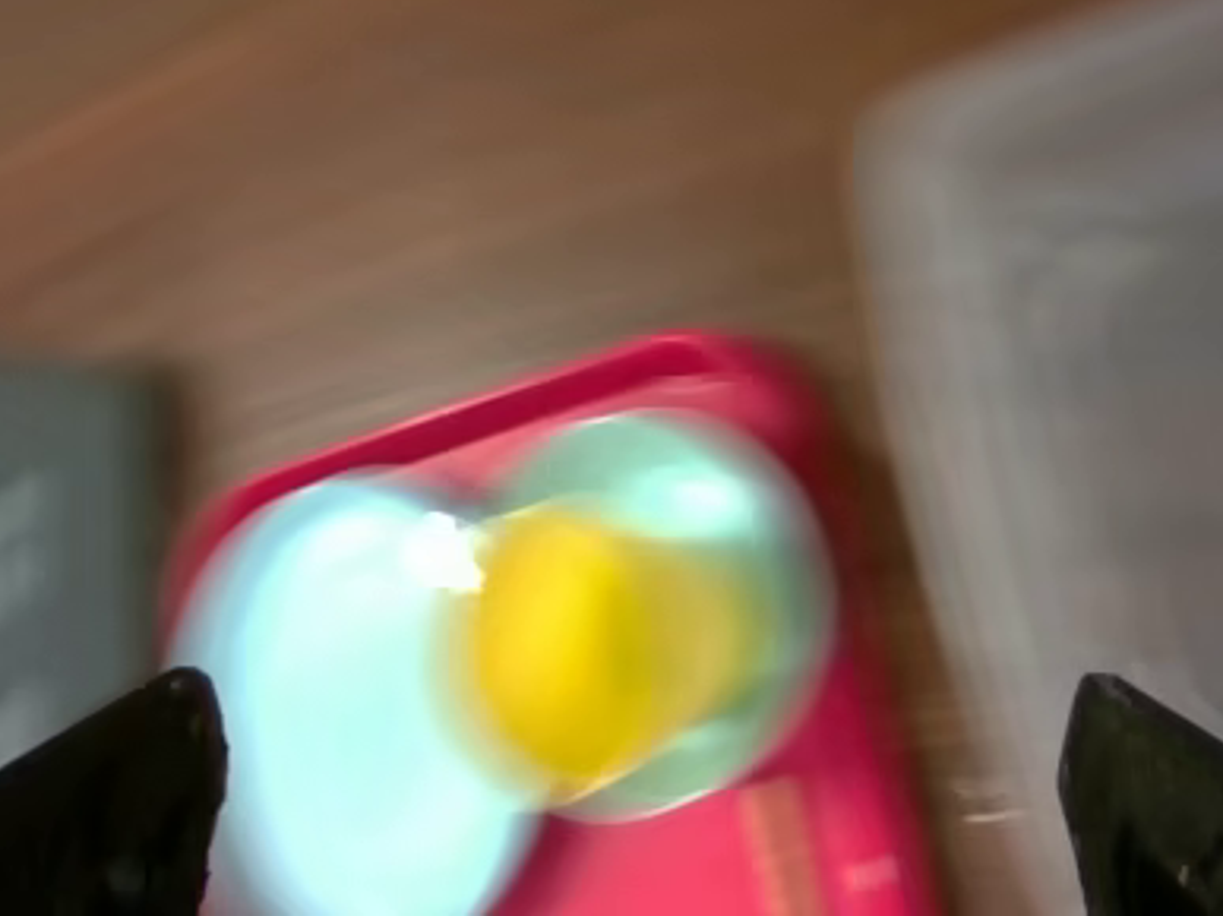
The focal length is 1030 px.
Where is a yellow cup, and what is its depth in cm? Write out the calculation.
Location: (611, 614)
Endpoints: (555, 801), (640, 539)
Span in pixels = √((640 - 555)² + (801 - 539)²) = 275 px
True span ≈ 7.2 cm
Distance from the camera = focal length × true span / span in pixels = 1030 × 7.2 / 275 = 27.0 cm
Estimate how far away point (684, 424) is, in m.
0.321
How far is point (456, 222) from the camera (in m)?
0.442
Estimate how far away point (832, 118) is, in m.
0.365
